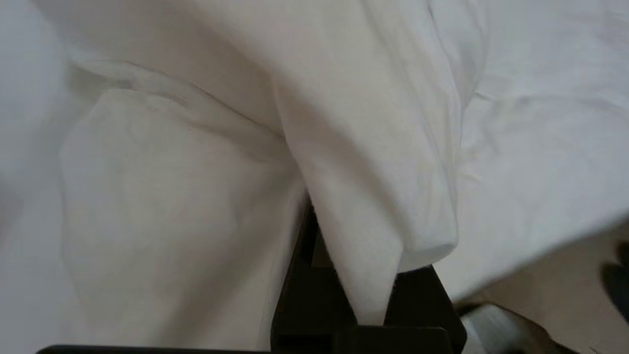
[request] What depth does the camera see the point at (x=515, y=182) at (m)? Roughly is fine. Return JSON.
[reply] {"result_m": 0.40}
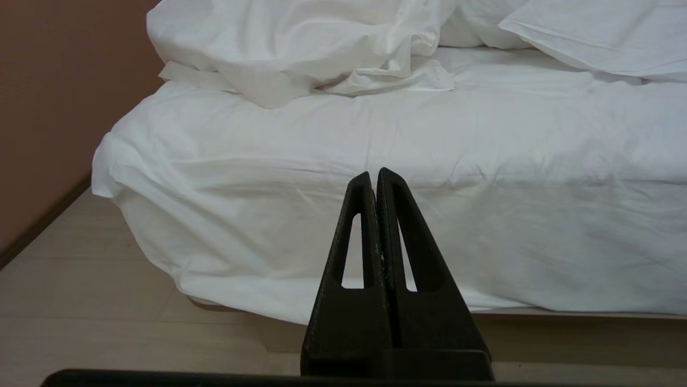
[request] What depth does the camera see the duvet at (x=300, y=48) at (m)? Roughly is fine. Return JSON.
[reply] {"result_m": 0.48}
